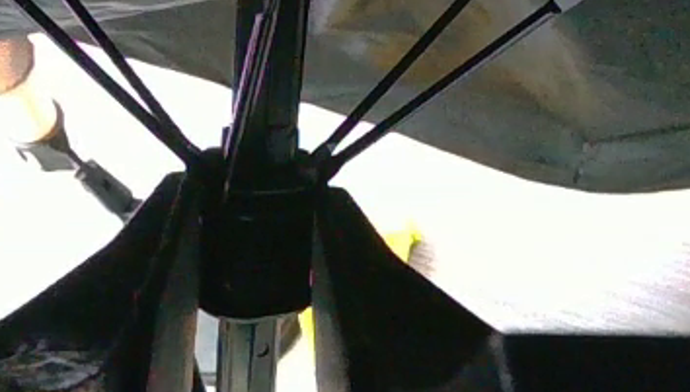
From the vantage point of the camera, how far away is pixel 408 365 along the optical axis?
0.237 feet

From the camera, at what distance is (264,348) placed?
0.139 metres

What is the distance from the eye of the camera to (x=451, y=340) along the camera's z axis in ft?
0.271

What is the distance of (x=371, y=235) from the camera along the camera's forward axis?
0.386 feet

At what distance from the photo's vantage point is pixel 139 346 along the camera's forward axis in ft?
0.267

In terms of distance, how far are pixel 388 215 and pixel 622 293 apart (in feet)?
0.665

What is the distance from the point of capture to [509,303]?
554mm

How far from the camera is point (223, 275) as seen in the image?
13.4cm

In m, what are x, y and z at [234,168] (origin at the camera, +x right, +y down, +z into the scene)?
(-0.018, -0.004, 0.132)

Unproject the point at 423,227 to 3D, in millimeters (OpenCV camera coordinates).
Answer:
(57, 22, 640)

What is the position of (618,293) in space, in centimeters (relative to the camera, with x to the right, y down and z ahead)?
(15.9, 5.5, 51.8)

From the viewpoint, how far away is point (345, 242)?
113 mm

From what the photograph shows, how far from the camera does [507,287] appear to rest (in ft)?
1.843
